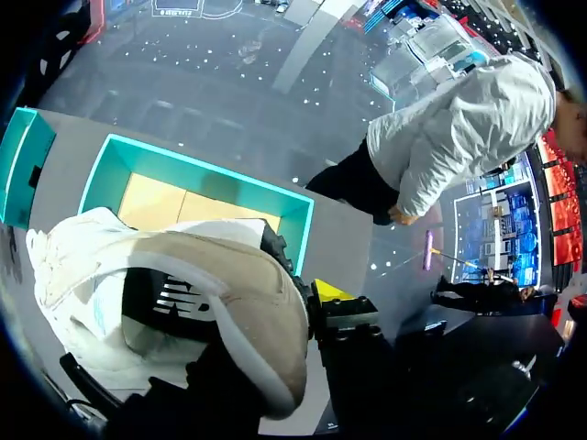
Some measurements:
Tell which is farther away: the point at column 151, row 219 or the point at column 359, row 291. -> point at column 359, row 291
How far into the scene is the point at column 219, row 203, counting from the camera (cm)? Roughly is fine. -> 38
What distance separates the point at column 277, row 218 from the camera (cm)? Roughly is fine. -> 42
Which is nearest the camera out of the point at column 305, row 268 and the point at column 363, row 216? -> point at column 305, row 268
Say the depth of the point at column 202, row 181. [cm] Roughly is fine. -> 29
